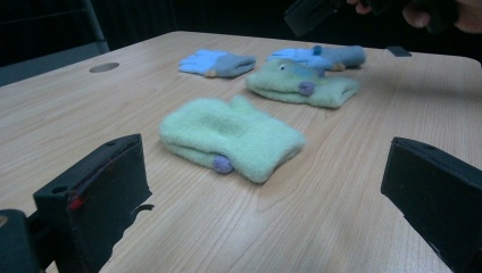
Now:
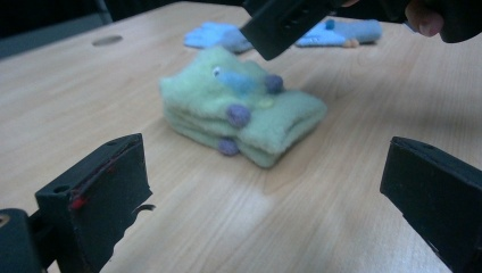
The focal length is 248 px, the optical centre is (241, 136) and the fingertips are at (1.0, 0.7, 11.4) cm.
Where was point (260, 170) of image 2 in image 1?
[254, 187]
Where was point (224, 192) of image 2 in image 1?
[218, 211]
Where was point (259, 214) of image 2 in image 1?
[253, 232]
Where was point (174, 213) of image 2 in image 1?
[166, 234]
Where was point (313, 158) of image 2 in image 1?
[304, 176]
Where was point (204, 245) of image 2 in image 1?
[198, 264]
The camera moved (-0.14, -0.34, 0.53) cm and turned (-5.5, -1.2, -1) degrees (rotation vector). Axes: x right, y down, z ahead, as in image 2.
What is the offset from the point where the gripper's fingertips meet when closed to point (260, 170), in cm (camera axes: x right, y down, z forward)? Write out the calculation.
Match in image 1: (254, 187)
Lens distortion: small
With the camera's turn undone = (254, 187) rotated by (5.5, 1.2, 1) degrees = (258, 163)
Parallax in y = 163 - 170 = -7 px, too small to triangulate
Depth ≈ 17.2 cm
Right of the camera = (x - centre x) * depth / focal length = (260 - 241) * 17.2 / 248 = 1.3 cm
Down from the camera = (y - centre y) * depth / focal length = (170 - 136) * 17.2 / 248 = 2.4 cm
From the fingertips = (right, down, depth) - fingertips = (1.3, 2.4, 17.2) - (1.0, 0.7, 11.4) = (0.3, 1.7, 5.8) cm
Between the fingers? no
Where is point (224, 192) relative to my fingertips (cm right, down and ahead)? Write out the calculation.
Match in image 1: (218, 211)
Lens distortion: small
With the camera's turn undone = (218, 211) rotated by (5.5, 1.2, 1) degrees = (223, 185)
Parallax in y = 185 - 192 = -7 px, too small to triangulate
Depth ≈ 15.9 cm
Right of the camera = (x - centre x) * depth / focal length = (224 - 241) * 15.9 / 248 = -1.1 cm
Down from the camera = (y - centre y) * depth / focal length = (192 - 136) * 15.9 / 248 = 3.6 cm
From the fingertips = (right, down, depth) - fingertips = (-1.1, 3.6, 15.9) - (1.0, 0.7, 11.4) = (-2.1, 2.9, 4.5) cm
Between the fingers? no
